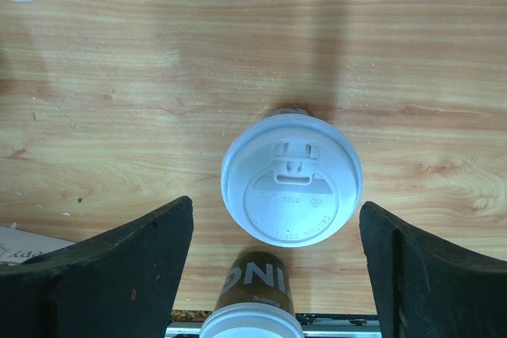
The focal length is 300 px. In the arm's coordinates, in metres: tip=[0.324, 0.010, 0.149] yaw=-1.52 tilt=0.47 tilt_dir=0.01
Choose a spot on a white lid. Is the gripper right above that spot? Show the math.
White lid: at (291, 179)
Where the gripper would land: (277, 175)
Offset right in the picture ~ 0.009 m
Offset up in the picture ~ -0.002 m
Picture right, in the arm's axes = (cos(yaw), sin(yaw)) = (cos(-1.52), sin(-1.52)) = (0.051, -0.999)
Picture up, in the arm's axes = (-sin(yaw), cos(yaw)) = (0.999, 0.051)
Move = offset right * picture right + offset up * picture up = 0.009 * (0.051, -0.999) + (-0.002) * (0.999, 0.051) = (-0.002, -0.009) m
New position = tip + move = (0.324, 0.010) + (-0.002, -0.009) = (0.322, 0.001) m
Length of the move = sqrt((-0.002)**2 + (-0.009)**2) = 0.009 m
Lined up (within 0.02 m)? 0.009 < 0.02, so yes
